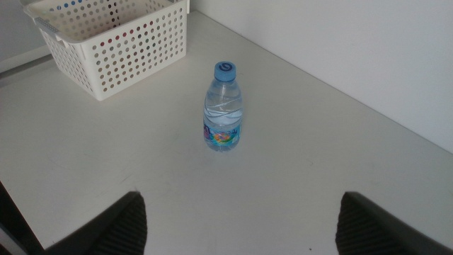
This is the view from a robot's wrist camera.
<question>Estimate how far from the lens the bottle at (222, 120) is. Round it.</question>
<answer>It's about 48 cm away.</answer>
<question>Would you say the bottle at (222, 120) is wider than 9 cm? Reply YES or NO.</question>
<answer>NO.</answer>
